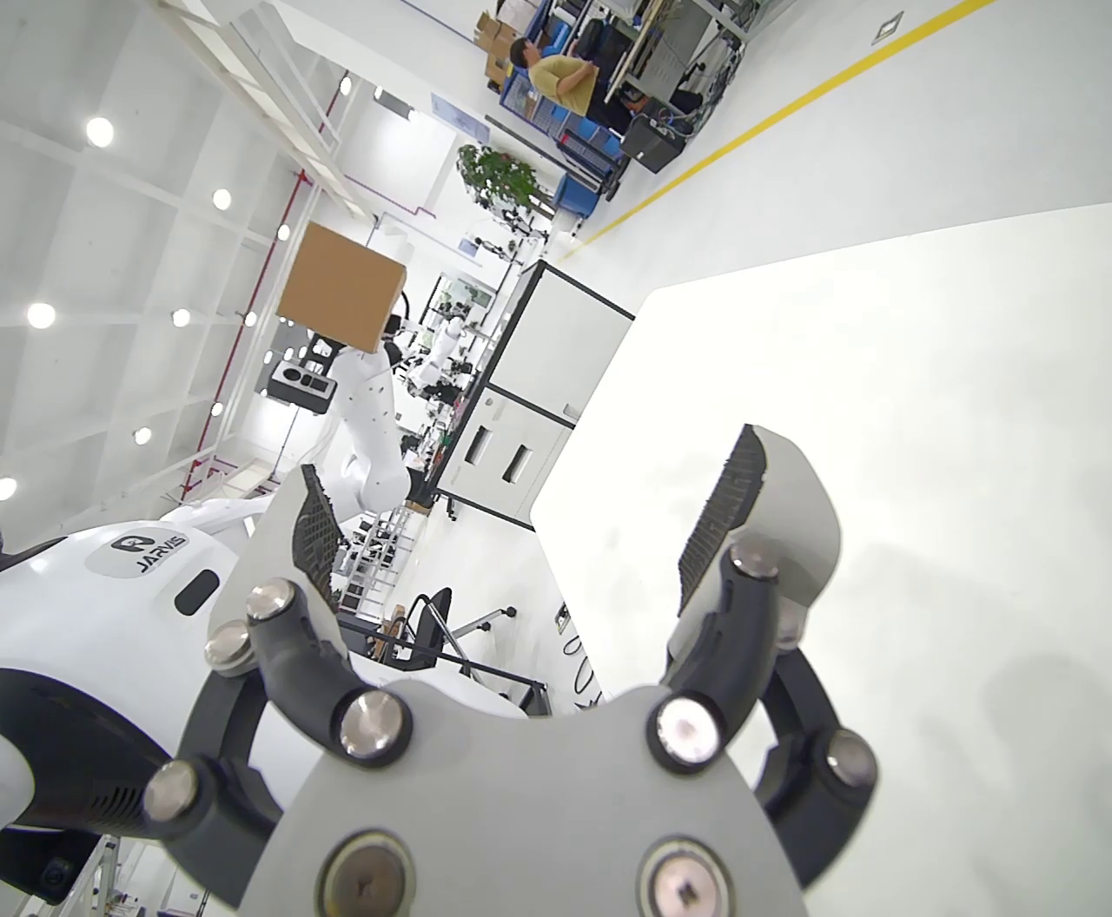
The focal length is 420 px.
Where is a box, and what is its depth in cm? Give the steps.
Location: (341, 291)
Endpoints: (322, 334), (360, 244)
Apparent span = sqrt((360 - 322)^2 + (334 - 244)^2) = 98 px
Real span ≈ 8.2 cm
Depth = focal length * real span / apparent span = 420 * 8.2 / 98 = 35.1 cm
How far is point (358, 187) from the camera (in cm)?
579.8
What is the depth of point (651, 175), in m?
3.929
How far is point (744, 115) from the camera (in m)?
2.635
